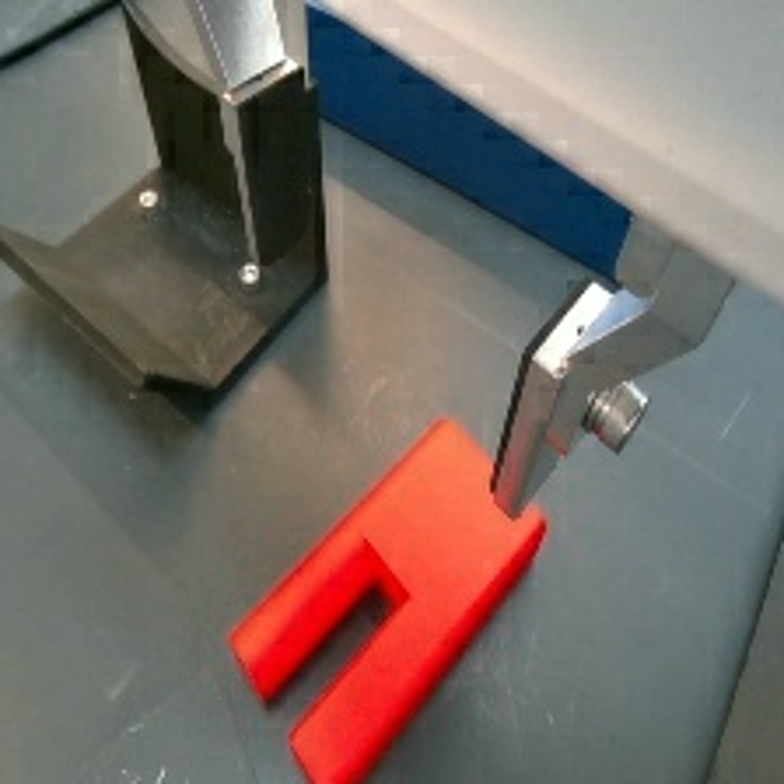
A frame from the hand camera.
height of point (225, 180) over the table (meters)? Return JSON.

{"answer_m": 0.022}

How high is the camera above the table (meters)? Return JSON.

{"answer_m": 0.183}

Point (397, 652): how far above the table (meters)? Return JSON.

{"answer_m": 0.019}

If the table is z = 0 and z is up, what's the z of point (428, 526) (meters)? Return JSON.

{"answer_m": 0.019}

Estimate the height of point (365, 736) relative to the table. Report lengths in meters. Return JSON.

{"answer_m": 0.019}

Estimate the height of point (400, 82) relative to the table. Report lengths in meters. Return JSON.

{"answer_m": 0.035}

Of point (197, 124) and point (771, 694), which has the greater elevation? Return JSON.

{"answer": "point (197, 124)"}

